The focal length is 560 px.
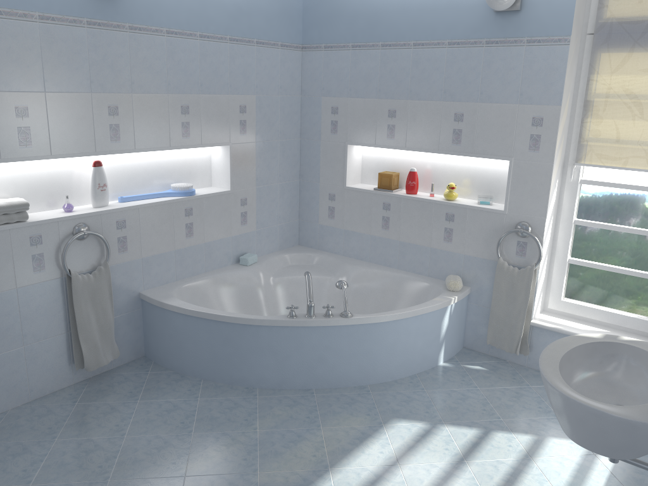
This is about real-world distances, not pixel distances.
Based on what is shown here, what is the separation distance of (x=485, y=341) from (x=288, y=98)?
2302 mm

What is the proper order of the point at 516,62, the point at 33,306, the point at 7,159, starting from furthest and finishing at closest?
1. the point at 516,62
2. the point at 33,306
3. the point at 7,159

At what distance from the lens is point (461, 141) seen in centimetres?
367

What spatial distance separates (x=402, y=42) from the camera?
149 inches

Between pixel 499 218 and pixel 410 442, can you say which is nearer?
pixel 410 442

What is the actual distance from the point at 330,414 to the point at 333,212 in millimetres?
1801

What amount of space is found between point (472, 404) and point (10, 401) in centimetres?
256

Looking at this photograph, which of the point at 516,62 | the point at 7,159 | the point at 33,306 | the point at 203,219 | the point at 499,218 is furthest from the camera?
the point at 203,219

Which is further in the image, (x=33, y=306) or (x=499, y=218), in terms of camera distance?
(x=499, y=218)

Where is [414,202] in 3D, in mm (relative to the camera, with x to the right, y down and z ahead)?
(642, -284, 3969)

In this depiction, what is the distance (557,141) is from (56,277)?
297 centimetres

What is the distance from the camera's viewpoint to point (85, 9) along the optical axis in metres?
2.96

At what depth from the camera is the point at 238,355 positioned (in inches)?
130

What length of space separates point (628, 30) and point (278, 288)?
2.74 metres

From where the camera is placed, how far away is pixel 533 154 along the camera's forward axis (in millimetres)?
3399

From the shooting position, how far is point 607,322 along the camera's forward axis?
3500mm

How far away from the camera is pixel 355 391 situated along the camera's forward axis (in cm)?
333

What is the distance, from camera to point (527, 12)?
129 inches

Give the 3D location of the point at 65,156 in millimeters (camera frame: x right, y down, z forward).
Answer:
(-1390, -464, 3017)

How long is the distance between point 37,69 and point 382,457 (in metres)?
2.58

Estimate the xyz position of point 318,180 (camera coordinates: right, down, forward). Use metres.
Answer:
(-0.04, -0.50, 4.47)

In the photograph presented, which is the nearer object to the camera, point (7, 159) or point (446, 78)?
point (7, 159)

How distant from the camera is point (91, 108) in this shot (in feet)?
10.1
